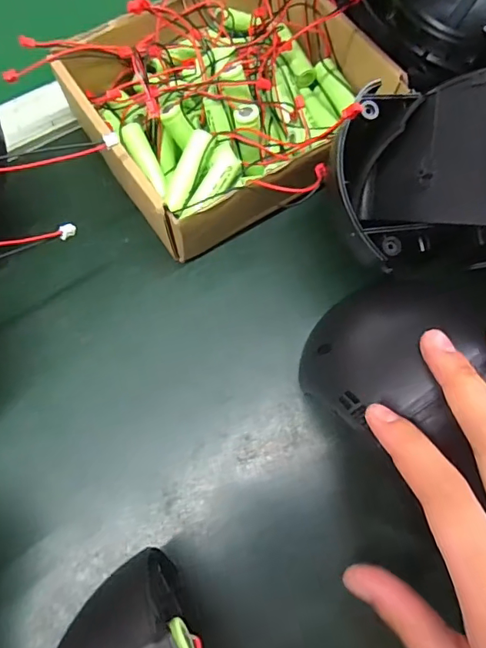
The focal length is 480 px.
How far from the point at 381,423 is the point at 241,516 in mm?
94

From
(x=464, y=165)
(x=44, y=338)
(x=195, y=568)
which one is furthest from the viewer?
(x=44, y=338)

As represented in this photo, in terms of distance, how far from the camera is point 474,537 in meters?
0.16

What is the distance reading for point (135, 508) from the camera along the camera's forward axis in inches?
9.49

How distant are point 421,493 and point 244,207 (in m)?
0.16

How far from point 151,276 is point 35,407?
0.10 metres

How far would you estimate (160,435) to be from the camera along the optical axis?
25.5cm

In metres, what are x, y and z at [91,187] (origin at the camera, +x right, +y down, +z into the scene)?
(-0.101, -0.092, 0.318)

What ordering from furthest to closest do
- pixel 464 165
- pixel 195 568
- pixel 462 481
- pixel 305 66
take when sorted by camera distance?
pixel 305 66 > pixel 195 568 > pixel 464 165 > pixel 462 481

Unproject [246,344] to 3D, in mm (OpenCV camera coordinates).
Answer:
(2, 12, 271)

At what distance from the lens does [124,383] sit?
0.26 m

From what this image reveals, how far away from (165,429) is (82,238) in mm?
128

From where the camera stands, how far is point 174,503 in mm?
243

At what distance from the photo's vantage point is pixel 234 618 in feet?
0.74

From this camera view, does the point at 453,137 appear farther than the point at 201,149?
No

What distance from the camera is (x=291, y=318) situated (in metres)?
0.27

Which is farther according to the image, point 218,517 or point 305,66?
point 305,66

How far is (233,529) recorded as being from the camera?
240 millimetres

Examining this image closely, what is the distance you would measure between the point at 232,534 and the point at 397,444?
10.2cm

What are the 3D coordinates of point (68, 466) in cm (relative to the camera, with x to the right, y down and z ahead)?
(-8.9, 7.2, 24.7)

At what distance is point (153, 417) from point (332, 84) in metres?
0.23

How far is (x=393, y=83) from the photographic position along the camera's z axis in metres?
0.27

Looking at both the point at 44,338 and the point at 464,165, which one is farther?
the point at 44,338
